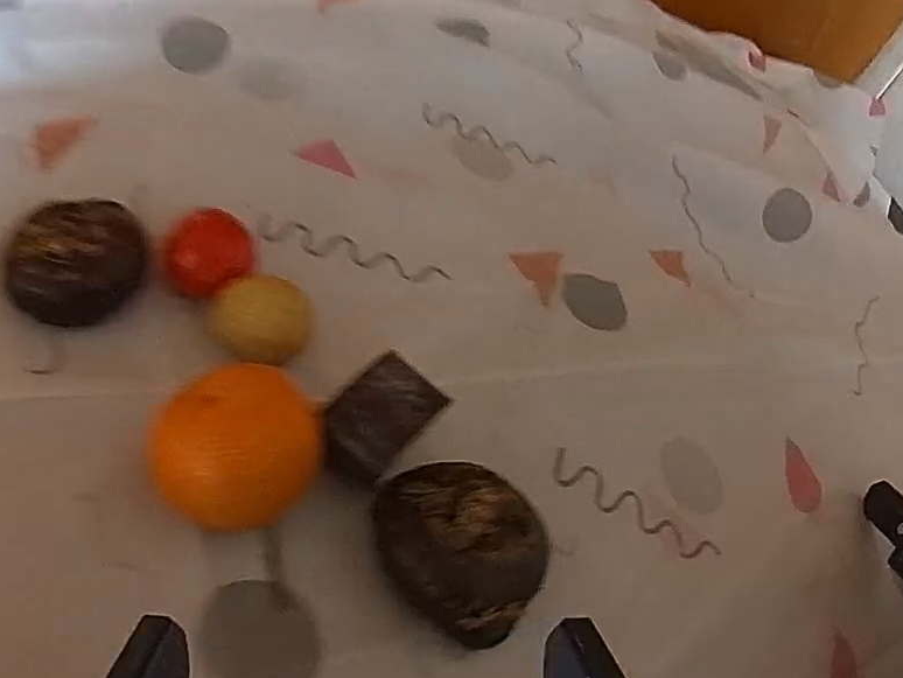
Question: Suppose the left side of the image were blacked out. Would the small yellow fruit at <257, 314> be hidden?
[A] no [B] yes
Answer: B

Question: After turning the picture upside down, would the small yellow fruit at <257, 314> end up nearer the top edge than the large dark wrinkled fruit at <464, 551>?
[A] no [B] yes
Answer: A

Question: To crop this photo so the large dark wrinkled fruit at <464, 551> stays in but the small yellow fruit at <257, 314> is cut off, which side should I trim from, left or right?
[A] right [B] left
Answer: B

